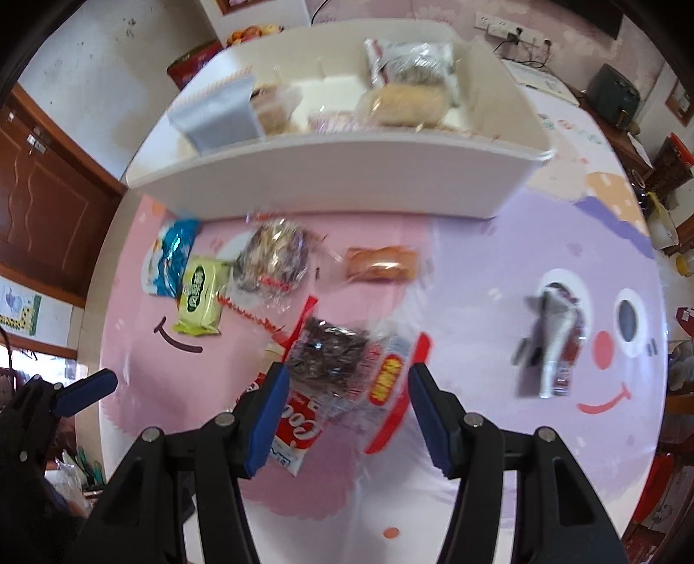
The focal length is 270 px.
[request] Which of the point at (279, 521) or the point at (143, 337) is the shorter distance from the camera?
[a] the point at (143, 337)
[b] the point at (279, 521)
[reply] [b]
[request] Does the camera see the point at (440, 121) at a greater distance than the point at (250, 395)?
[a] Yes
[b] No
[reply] [a]
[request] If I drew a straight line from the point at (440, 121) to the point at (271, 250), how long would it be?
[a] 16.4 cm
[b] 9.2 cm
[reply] [a]
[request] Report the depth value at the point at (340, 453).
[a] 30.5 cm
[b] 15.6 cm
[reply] [b]
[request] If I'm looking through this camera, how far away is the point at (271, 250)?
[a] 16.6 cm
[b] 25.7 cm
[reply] [a]
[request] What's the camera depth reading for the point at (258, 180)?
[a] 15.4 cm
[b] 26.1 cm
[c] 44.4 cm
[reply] [a]
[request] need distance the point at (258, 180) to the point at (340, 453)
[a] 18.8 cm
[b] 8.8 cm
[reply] [a]
